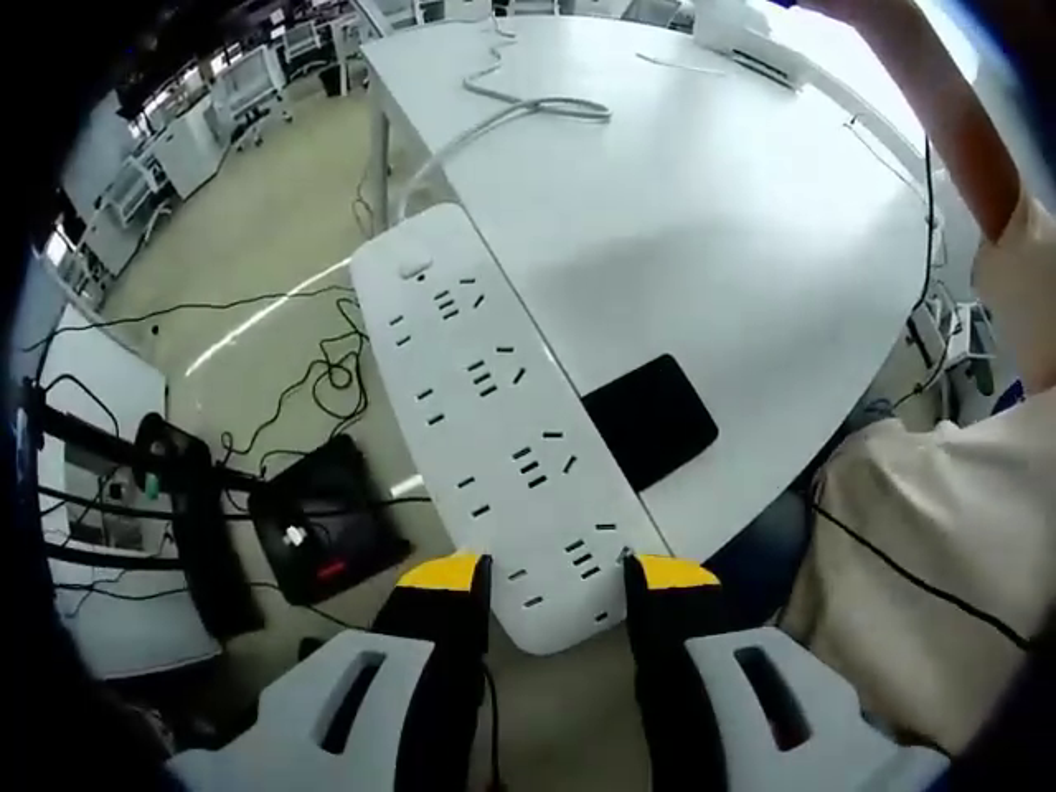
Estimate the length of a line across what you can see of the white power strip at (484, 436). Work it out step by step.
True size ≈ 7.1 cm
Endpoints: (421, 474), (570, 386)
Size in the image = √((570 - 421)² + (474 - 386)²) = 173 px
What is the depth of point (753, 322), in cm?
18.1
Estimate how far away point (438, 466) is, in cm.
13.3
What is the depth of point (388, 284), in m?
0.157
